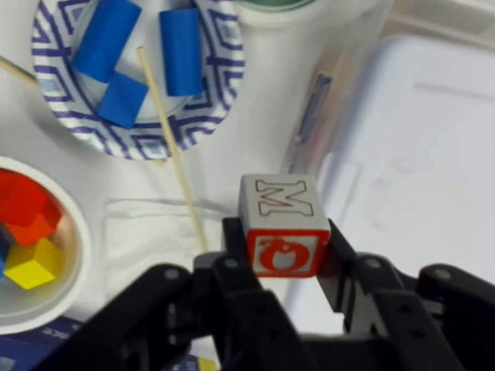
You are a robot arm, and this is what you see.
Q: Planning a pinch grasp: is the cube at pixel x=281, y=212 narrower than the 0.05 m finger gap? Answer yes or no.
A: yes
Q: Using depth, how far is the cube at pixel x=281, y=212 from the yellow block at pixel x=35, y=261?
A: ~0.25 m
